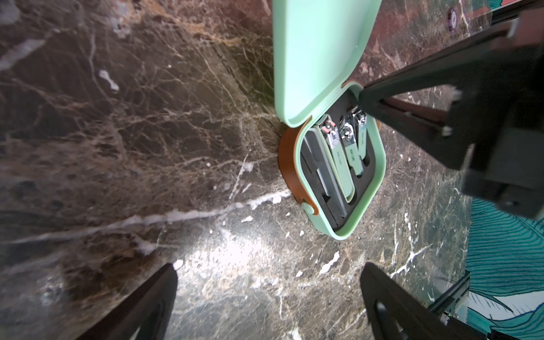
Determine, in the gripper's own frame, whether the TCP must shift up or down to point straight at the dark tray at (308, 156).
up
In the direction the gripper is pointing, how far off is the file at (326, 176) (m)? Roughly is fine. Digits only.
0.07
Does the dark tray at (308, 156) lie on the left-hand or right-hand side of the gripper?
right
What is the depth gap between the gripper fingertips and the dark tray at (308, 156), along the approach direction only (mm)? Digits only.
69
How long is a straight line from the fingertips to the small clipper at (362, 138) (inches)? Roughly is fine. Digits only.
6
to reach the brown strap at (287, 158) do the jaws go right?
yes
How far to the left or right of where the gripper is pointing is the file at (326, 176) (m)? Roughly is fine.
right: 0.05
